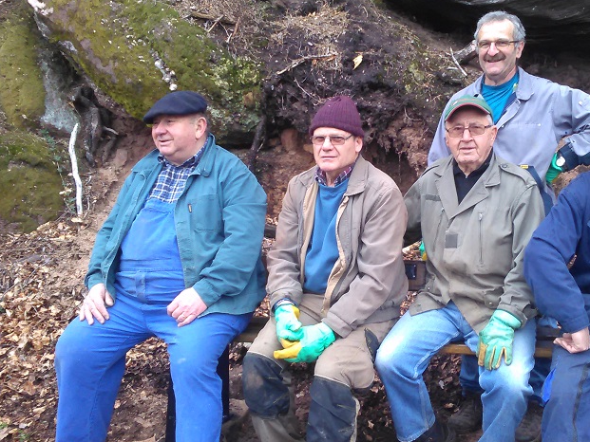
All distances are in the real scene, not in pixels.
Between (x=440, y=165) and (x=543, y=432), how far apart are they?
155cm

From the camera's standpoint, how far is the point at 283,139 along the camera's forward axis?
6517 mm

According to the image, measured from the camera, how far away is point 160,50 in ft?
20.6

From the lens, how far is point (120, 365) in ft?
12.6

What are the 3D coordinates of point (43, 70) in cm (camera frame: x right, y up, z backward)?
(-278, 167, -711)

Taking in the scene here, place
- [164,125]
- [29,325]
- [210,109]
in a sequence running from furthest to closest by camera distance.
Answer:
[210,109] → [29,325] → [164,125]

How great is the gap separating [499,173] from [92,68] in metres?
4.57

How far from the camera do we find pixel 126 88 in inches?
248

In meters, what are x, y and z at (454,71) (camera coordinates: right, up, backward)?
(1.60, 1.50, -6.05)

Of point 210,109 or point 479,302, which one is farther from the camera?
point 210,109

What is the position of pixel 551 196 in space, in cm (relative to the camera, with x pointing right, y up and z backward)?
(157, 15, -365)

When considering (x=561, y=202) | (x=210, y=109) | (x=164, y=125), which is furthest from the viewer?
(x=210, y=109)

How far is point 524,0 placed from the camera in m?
5.81

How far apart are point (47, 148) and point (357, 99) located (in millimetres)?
3259

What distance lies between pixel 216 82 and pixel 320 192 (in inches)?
122

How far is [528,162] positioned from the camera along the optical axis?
12.1ft

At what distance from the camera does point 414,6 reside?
659 cm

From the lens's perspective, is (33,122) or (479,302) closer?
(479,302)

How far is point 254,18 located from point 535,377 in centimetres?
482

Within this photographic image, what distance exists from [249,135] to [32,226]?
2.27 meters

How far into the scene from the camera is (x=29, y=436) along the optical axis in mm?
4344

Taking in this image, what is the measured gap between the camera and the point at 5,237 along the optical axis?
239 inches
